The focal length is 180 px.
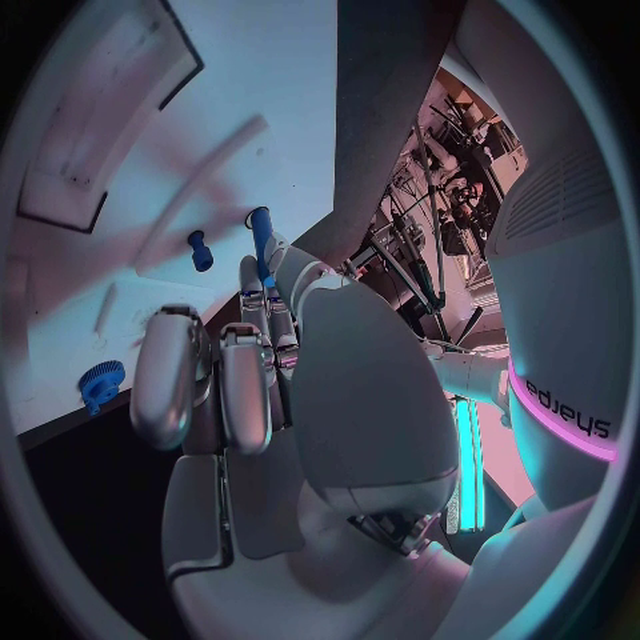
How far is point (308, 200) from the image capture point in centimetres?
17.4

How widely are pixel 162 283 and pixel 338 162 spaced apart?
18.0 centimetres

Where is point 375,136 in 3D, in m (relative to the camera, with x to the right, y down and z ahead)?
(0.062, -0.151, 0.143)

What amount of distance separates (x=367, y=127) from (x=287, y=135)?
8.9 cm

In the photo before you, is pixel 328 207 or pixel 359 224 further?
pixel 359 224

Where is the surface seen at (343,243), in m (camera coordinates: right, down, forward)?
(0.070, -0.150, 0.427)

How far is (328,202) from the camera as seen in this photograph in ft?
0.68

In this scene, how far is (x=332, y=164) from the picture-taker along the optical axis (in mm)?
147

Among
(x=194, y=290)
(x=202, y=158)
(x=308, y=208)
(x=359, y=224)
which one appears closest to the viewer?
(x=202, y=158)

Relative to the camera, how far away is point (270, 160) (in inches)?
3.87

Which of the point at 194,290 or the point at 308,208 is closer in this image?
the point at 194,290

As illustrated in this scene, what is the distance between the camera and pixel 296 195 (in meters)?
0.15

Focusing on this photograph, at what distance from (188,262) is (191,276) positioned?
1.9cm

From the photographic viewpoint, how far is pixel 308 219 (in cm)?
21.2

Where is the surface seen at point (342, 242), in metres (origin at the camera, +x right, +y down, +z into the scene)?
(0.063, -0.145, 0.406)

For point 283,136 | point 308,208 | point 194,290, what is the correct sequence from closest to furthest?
point 283,136, point 194,290, point 308,208

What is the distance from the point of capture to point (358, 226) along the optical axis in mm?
382

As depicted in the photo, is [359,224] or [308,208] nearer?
[308,208]

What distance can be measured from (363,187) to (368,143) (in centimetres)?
8.4

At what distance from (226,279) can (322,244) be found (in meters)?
0.20

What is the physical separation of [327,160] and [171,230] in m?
0.13

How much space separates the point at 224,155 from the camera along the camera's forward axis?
7.4cm

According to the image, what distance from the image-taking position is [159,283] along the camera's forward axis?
0.11 m
